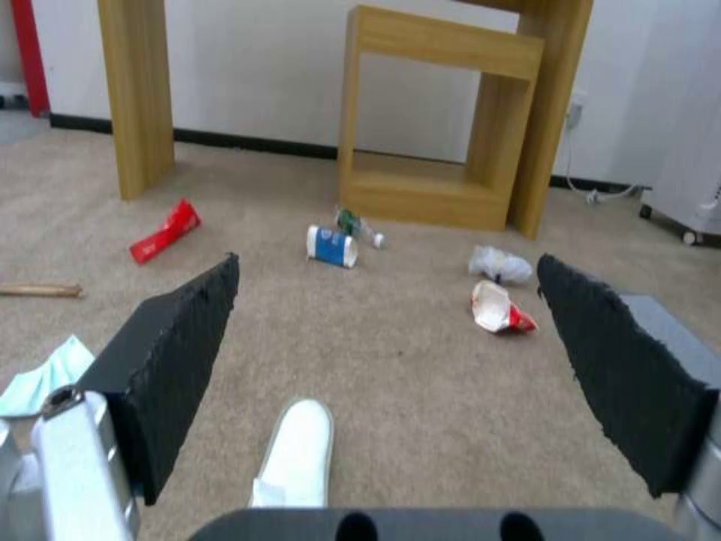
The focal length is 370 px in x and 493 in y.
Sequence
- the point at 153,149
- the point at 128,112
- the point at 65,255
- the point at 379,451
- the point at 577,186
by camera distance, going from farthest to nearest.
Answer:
the point at 577,186, the point at 153,149, the point at 128,112, the point at 65,255, the point at 379,451

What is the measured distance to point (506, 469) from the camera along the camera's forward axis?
521 mm

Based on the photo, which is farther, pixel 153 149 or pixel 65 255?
pixel 153 149

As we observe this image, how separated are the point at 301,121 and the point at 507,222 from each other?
3.152ft

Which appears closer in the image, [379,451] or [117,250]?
[379,451]

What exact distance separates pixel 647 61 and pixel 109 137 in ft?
8.28

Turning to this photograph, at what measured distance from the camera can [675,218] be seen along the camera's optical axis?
148.9 centimetres

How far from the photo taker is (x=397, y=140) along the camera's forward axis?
1.71m

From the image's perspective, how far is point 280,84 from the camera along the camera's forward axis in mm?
1592

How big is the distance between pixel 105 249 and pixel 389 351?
0.69 m

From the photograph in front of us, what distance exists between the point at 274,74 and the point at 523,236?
115.5cm

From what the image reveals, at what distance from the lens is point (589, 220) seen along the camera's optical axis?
150.6cm

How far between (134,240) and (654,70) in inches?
90.68

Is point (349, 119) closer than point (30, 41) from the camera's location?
Yes

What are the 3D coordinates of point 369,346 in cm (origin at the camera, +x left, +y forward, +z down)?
(-1.8, 69.6, 11.1)

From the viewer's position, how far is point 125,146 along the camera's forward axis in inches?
40.23

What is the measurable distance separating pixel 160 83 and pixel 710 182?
2.08 m

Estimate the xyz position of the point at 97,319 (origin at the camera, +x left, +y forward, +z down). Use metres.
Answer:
(0.486, 0.651, 0.068)

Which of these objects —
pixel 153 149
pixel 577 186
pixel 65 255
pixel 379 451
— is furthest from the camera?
pixel 577 186

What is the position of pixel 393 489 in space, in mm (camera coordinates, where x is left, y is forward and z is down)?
(-44, 477, 221)

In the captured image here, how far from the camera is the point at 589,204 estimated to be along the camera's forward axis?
5.533 ft

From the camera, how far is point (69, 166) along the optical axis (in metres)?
1.21

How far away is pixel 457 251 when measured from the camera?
42.83 inches
